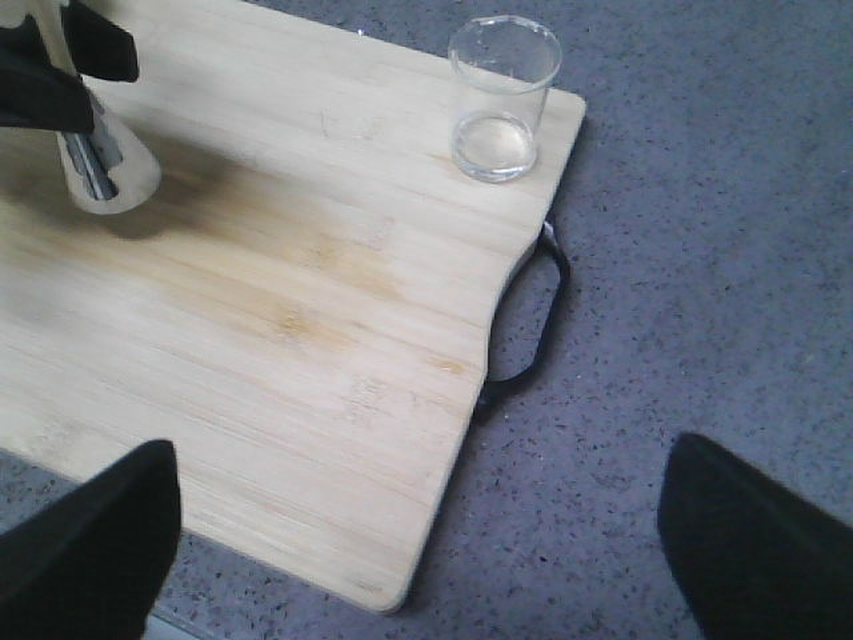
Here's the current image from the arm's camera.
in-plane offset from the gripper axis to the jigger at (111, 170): left: 0.14 metres; up: 0.03 metres
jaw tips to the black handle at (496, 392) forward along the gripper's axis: 0.14 metres
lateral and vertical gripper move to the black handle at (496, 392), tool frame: right: 0.03 metres; down: 0.06 metres
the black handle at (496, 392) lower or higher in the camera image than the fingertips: higher
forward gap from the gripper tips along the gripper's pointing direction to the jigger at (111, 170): 0.19 metres
